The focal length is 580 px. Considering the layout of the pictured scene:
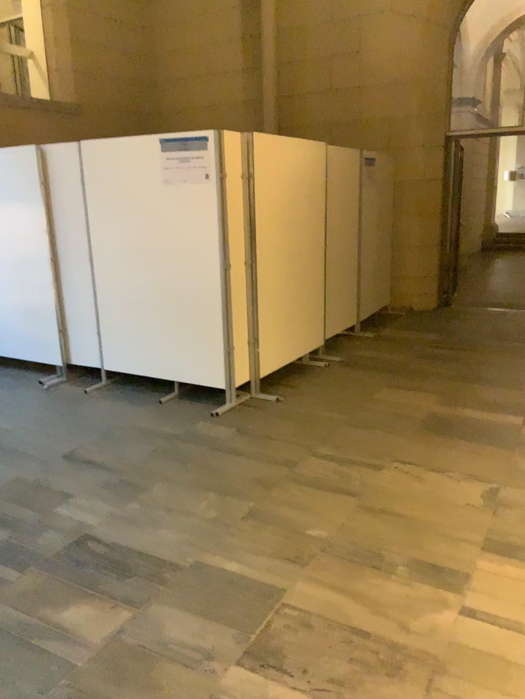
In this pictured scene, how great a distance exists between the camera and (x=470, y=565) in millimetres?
2375

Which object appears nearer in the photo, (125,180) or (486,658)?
(486,658)

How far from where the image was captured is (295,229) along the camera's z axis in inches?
188

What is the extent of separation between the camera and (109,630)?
2072 mm

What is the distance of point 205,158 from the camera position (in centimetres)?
391

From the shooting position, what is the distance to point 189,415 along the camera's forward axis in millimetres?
4109

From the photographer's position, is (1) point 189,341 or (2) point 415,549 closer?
(2) point 415,549

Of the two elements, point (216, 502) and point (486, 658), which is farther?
point (216, 502)

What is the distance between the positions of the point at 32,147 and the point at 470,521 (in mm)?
4229

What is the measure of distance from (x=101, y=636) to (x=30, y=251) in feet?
12.0

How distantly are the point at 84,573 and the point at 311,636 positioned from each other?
991 millimetres

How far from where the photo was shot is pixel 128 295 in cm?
452

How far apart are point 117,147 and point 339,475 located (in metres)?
2.81

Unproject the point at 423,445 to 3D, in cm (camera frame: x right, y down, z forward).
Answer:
(99, 63, 353)

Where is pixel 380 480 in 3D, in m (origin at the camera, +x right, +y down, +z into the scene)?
(0.64, 0.74, 3.11)

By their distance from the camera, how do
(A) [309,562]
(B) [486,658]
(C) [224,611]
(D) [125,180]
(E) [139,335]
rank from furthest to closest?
1. (E) [139,335]
2. (D) [125,180]
3. (A) [309,562]
4. (C) [224,611]
5. (B) [486,658]

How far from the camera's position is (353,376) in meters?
4.81

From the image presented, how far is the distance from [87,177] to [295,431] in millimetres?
2499

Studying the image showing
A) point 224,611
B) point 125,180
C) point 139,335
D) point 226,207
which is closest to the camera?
point 224,611

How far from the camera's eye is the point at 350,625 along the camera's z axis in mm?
2066

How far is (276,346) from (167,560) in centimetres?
245

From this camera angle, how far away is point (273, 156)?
436 cm

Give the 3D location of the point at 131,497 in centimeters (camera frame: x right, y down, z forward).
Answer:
(-68, 81, 301)
